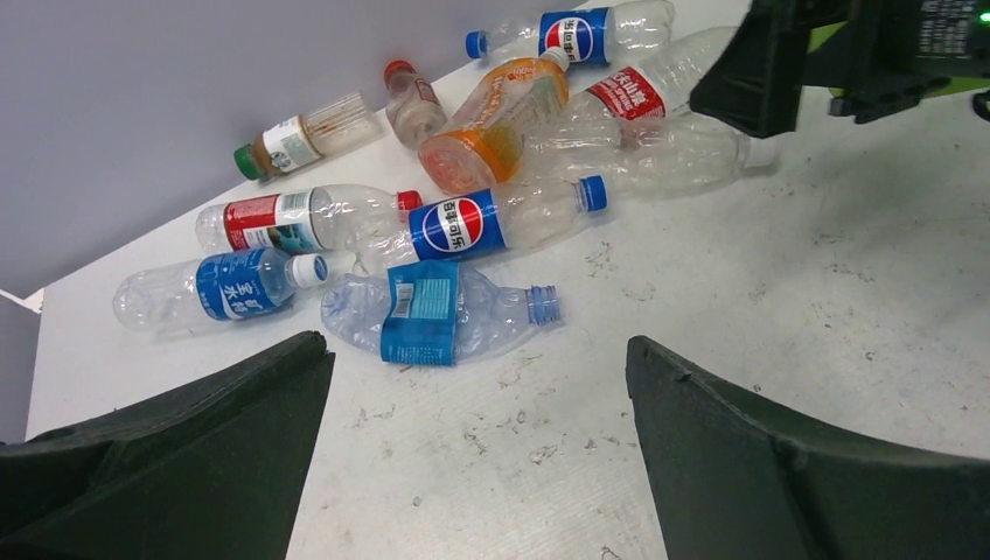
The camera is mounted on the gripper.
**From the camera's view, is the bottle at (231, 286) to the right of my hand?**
No

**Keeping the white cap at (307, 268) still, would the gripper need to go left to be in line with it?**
Yes

